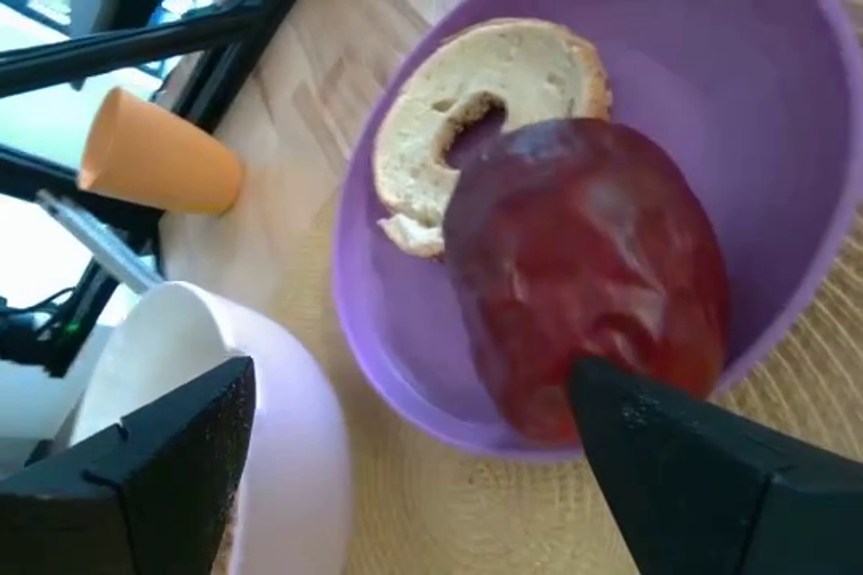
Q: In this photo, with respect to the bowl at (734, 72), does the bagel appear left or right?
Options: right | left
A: left
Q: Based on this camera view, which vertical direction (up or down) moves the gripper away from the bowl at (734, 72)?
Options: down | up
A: down
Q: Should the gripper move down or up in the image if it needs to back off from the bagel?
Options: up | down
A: down
